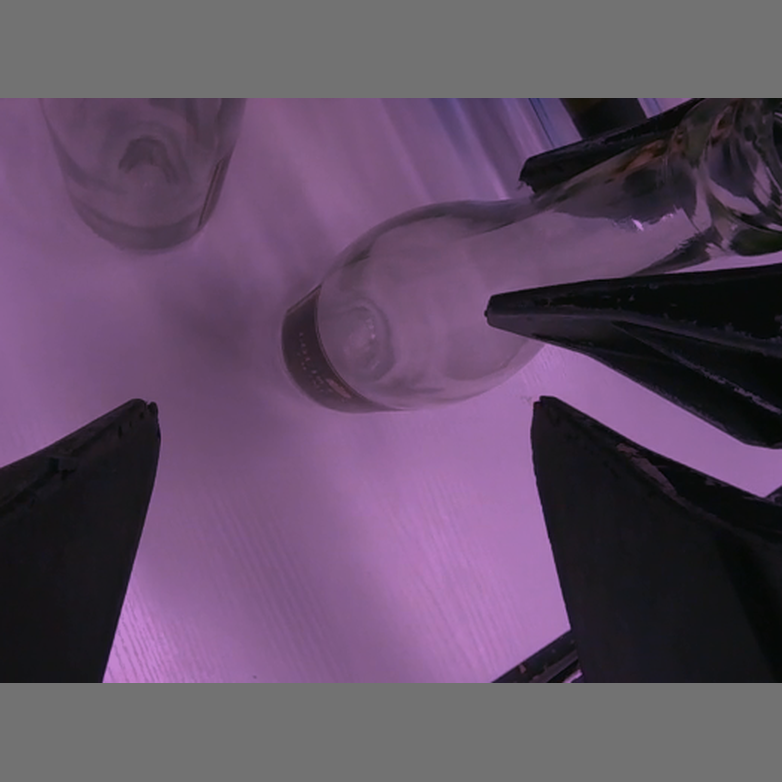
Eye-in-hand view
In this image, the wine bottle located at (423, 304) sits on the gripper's right.
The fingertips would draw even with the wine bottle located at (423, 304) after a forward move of 6.6 cm.
